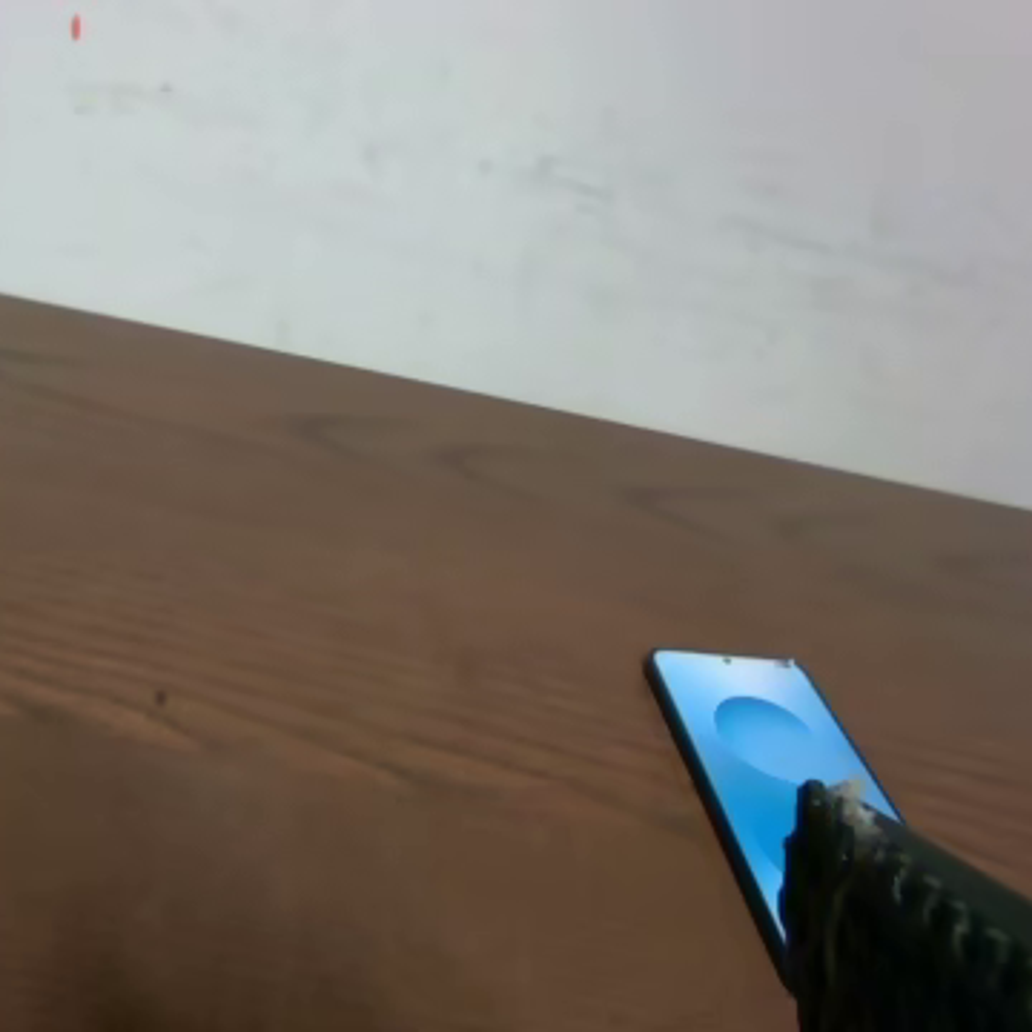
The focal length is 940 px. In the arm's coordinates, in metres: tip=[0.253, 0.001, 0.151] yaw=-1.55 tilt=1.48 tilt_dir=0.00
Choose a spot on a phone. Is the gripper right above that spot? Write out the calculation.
Phone: pixel (761, 749)
Spot straight below the gripper: below the picture
Error right in the picture ≈ 0.180 m
Error up in the picture ≈ 0.194 m
Picture right, in the arm's axes = (cos(yaw), sin(yaw)) = (cos(-1.55), sin(-1.55)) = (0.021, -1.000)
Picture up, in the arm's axes = (-sin(yaw), cos(yaw)) = (1.000, 0.021)
Move = error right × picture right + error up × picture up = 0.180 × (0.021, -1.000) + 0.194 × (1.000, 0.021) = (0.198, -0.176) m
Goal = tip + move = (0.253, 0.001) + (0.198, -0.176) = (0.451, -0.175) m
Length of the move = √(0.198² + (-0.176)²) = 0.265 m
Lined up (within 0.02 m)? 0.265 ≥ 0.02, so no
